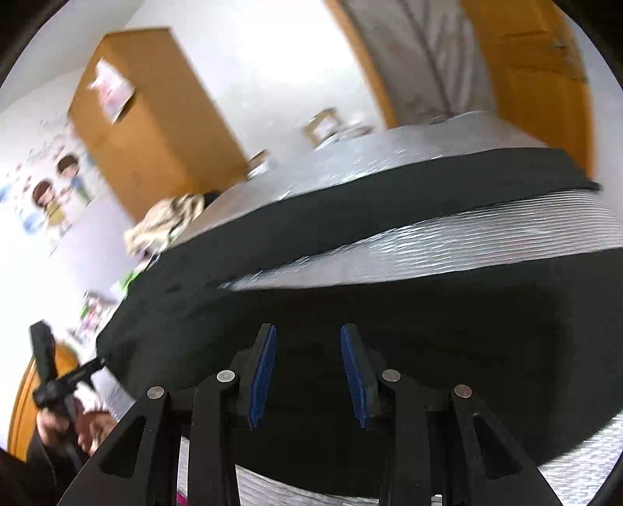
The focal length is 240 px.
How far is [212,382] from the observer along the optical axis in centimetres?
7.1

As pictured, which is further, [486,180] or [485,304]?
[486,180]

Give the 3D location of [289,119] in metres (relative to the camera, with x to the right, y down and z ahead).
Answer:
(-0.127, -0.908, 1.275)

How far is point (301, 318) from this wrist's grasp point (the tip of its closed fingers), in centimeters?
5.8

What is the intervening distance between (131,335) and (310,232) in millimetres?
334

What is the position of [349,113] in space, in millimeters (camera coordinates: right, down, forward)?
(223, -884, 1160)

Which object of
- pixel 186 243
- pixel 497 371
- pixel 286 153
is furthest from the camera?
pixel 286 153

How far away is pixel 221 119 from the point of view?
1.321 m

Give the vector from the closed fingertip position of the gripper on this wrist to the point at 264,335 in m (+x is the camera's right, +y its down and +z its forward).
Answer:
(-0.022, -0.006, -0.026)

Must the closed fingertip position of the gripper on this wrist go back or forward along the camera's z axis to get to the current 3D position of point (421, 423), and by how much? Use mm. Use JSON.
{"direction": "back", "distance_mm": 77}

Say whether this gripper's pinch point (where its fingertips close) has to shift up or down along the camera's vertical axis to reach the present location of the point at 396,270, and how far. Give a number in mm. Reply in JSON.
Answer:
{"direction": "up", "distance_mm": 34}

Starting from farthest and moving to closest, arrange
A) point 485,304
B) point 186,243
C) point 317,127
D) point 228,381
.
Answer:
point 317,127 > point 186,243 > point 485,304 > point 228,381

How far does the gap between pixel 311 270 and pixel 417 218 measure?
4.64 inches

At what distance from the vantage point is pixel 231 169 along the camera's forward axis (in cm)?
139.1

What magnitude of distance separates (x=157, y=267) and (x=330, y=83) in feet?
4.190

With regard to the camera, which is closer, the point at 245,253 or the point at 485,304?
the point at 485,304

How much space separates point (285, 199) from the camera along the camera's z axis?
39.2cm

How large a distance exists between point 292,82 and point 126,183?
1.232 meters

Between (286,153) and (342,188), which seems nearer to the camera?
(342,188)

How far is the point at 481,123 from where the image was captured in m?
0.341

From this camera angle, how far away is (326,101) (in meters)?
1.142

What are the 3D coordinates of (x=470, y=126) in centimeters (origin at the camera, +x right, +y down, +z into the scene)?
(33.4, -29.3, 35.1)

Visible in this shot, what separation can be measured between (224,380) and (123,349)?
364mm

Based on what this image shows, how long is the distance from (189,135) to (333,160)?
1083mm

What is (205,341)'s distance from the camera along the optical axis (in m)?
0.216

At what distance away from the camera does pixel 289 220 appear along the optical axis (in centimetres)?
32.3

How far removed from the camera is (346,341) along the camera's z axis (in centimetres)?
10.1
